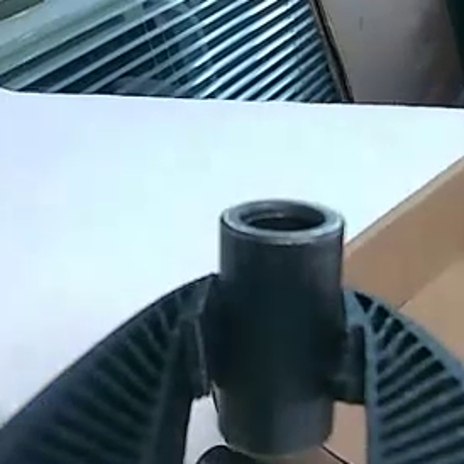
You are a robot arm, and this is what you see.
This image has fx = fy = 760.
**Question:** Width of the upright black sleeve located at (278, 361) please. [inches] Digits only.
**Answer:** 0.8

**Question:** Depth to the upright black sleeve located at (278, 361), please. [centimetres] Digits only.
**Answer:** 11.2

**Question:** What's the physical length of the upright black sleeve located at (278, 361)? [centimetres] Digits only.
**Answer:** 3.9

